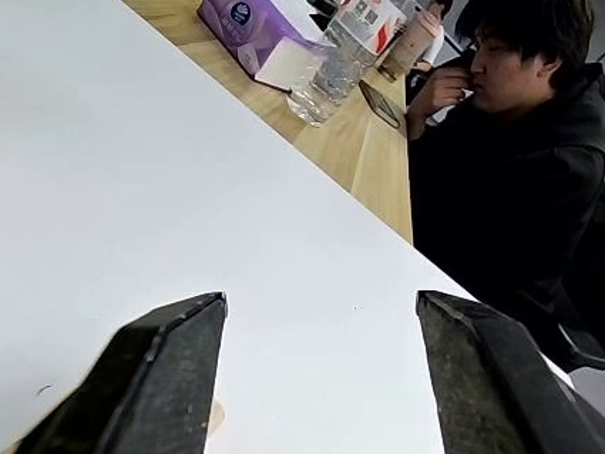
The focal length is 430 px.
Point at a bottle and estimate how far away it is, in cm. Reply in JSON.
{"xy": [373, 12], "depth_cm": 45.2}
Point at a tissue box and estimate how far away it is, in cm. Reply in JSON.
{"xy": [259, 37], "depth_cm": 48.8}
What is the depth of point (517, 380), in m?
0.062
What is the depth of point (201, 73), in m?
0.394
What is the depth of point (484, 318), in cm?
7.5
